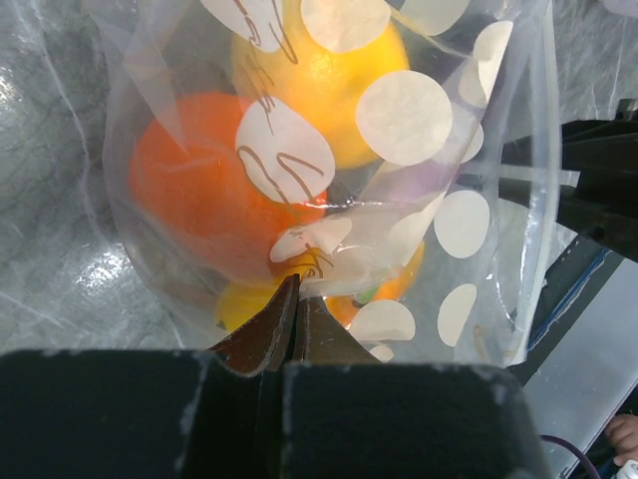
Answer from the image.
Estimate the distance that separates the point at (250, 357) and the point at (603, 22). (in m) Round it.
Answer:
Around 0.39 m.
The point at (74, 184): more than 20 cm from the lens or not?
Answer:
No.
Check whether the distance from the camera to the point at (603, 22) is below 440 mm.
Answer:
Yes.
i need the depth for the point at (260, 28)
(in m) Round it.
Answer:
Around 0.16 m.
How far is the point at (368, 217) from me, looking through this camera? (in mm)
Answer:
Around 157 mm.
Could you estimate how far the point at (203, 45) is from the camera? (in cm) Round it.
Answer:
Around 16 cm.
